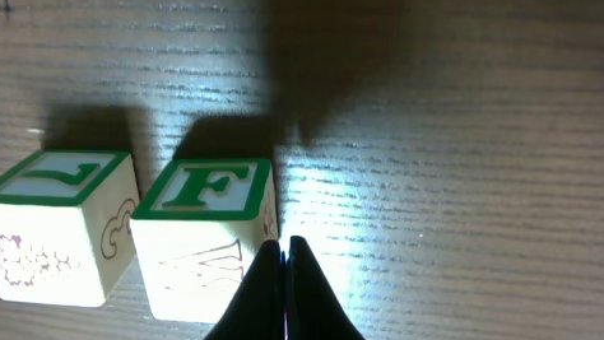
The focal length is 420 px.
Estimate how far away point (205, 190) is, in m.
0.105
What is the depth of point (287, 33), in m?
0.103
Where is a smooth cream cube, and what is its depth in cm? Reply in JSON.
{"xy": [49, 213], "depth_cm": 9.7}
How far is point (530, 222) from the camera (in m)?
0.116
